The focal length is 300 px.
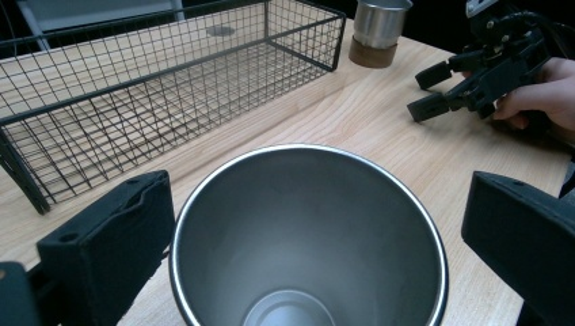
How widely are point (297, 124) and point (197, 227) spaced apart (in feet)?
0.764

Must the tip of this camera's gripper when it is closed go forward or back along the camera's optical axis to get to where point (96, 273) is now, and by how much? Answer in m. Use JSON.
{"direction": "back", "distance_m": 0.056}

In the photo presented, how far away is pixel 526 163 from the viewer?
300 millimetres

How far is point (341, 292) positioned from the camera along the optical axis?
0.159m

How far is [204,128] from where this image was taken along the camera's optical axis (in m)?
0.310

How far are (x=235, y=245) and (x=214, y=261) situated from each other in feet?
0.049

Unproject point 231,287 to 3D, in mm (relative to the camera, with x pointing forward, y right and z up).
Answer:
(148, -28, -62)

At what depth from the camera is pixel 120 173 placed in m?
0.257

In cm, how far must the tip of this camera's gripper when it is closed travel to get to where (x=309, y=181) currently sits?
2.3

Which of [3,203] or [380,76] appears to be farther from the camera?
[380,76]

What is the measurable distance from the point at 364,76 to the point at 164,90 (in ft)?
0.880

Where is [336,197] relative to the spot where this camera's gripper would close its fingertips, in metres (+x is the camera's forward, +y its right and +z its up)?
(0.024, 0.013, -0.009)

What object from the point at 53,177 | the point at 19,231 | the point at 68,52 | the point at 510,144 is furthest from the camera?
the point at 68,52

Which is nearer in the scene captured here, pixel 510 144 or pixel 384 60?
pixel 510 144

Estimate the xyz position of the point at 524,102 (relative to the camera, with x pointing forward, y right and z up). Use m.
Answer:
(0.283, 0.229, 0.059)

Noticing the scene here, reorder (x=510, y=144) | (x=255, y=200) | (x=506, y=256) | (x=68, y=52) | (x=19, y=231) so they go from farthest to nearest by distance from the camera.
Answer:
(x=68, y=52) → (x=510, y=144) → (x=19, y=231) → (x=255, y=200) → (x=506, y=256)

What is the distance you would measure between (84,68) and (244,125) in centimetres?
25.0

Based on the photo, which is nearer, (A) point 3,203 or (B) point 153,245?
(B) point 153,245

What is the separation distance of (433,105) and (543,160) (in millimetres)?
125

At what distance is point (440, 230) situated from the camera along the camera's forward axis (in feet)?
0.766

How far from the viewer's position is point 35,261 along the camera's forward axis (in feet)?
0.641

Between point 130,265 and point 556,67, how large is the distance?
1.245 feet

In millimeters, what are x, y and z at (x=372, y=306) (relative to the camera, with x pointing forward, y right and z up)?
(135, 39, -66)

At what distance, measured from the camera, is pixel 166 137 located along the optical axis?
0.969ft

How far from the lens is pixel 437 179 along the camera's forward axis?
275mm

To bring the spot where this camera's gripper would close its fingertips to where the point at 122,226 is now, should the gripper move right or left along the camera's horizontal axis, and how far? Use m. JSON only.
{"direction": "left", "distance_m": 0.046}

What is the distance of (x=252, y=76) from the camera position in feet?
1.303
